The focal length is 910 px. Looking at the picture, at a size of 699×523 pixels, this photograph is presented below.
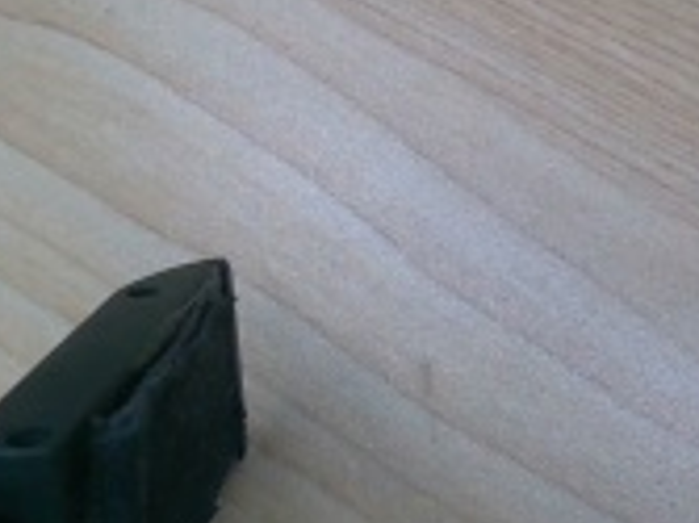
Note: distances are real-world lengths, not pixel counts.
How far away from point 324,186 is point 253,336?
23 millimetres

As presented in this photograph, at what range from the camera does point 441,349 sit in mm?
109

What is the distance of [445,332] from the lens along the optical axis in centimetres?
11.0

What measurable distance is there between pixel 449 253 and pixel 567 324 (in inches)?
0.69

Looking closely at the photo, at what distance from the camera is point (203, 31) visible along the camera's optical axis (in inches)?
5.43

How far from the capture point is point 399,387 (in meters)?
0.107

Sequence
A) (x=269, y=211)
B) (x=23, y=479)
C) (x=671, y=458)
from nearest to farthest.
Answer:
(x=23, y=479) → (x=671, y=458) → (x=269, y=211)

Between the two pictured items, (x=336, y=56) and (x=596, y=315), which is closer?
(x=596, y=315)

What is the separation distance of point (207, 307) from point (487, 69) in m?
0.063

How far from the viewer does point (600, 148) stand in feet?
0.392

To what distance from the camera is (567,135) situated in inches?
4.77

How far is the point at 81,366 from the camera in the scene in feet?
0.239

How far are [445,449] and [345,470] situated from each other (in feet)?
0.038

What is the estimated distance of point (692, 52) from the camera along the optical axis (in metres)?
0.125

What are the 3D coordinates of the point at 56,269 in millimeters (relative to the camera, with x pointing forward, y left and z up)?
(121, 36, -1)

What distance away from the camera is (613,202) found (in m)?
0.115

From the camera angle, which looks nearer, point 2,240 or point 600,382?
point 600,382

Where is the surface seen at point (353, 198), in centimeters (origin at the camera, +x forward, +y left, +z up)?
(12.1, -0.1, 0.8)

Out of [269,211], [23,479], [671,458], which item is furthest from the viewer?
[269,211]

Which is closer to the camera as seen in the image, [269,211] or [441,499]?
[441,499]

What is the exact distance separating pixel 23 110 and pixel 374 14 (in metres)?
0.051

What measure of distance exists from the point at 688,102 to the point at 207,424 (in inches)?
3.13

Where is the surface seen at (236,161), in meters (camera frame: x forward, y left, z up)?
(0.126, 0.015, 0.014)
